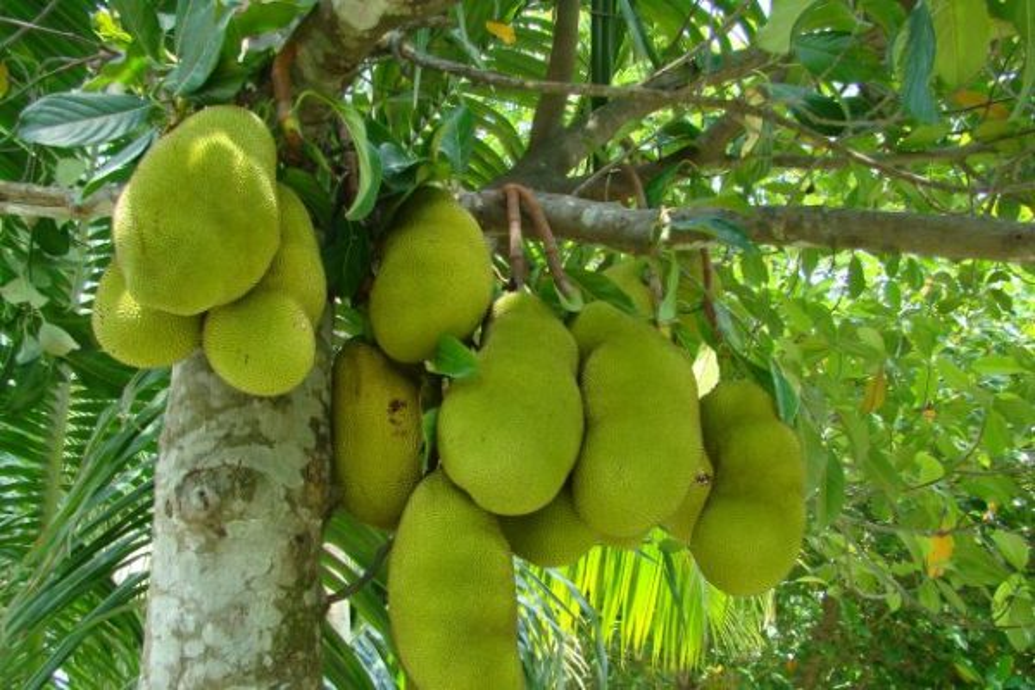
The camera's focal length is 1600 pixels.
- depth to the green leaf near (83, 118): 8 ft.
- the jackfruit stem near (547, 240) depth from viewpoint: 9 ft.
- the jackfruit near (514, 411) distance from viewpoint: 8 ft.
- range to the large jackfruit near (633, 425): 8 ft.
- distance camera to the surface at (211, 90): 8 ft.
